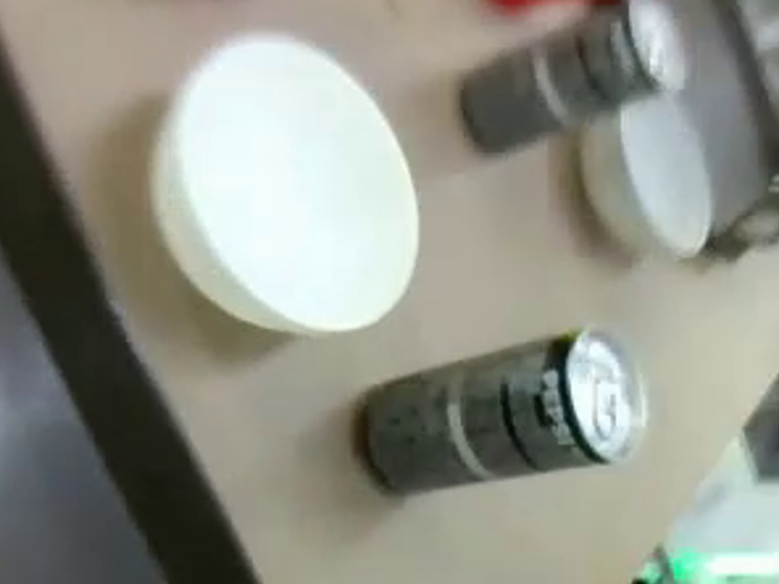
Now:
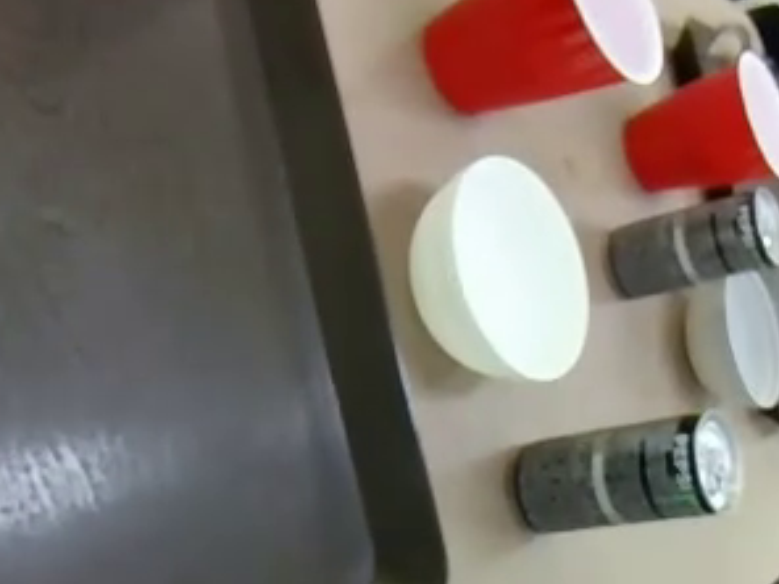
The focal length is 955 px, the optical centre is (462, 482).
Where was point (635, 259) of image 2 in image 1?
[493, 107]
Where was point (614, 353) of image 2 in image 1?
[487, 229]
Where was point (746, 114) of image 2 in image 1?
out of view
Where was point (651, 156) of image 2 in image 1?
out of view
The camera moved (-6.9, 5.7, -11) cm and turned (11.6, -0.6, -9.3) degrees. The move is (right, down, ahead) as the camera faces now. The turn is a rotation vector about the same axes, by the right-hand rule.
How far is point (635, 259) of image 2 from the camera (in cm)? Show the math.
In image 1: (493, 107)
Lens distortion: too large to triangulate
Depth ≈ 62.3 cm
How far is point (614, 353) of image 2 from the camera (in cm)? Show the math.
In image 1: (487, 229)
Lens distortion: small
Corrected for the turn = (487, 229) rotated by (-11.6, 0.6, 9.3) degrees = (520, 435)
Parallax in x = 520 - 614 = -94 px
Pixels from centre = 520 - 462 = 58 px
Depth = (focal length · move right - pixels from centre · move ahead) / parallax = (955 · (-6.9) - 58 · (-11)) / (-94) = (-6589.5 - (-638)) / (-94) = -5951.5 / (-94) = 63.3 cm
